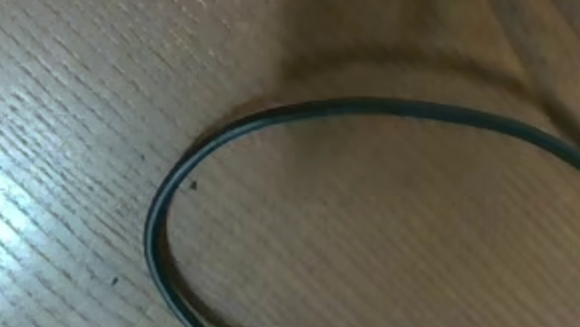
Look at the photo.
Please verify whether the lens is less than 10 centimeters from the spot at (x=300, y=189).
no
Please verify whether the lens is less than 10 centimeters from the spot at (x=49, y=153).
no
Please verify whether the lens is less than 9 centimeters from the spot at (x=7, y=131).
no
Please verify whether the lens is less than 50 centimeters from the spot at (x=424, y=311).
yes
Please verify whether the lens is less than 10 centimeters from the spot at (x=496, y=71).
no
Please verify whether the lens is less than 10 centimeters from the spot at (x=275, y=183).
no
